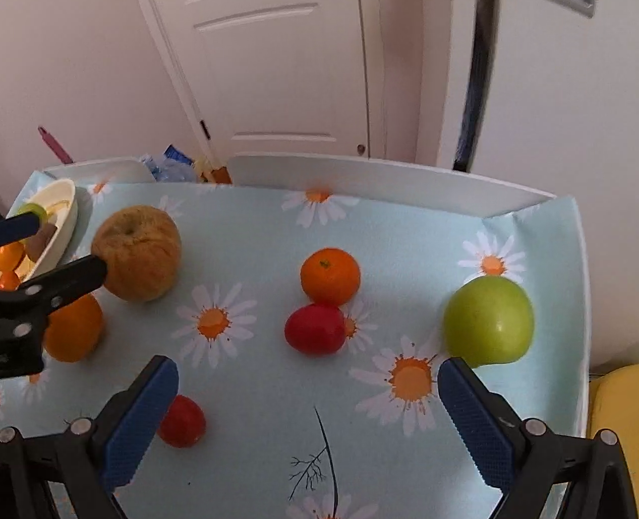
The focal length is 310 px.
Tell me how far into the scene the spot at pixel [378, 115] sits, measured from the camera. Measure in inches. 41.2 inches
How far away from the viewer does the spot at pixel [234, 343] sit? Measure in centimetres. 18.8 centimetres
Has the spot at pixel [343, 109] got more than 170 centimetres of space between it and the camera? No
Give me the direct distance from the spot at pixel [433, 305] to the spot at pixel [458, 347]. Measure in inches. 1.7 inches
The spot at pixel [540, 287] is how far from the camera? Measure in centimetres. 16.3 centimetres
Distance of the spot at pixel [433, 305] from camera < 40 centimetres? Yes
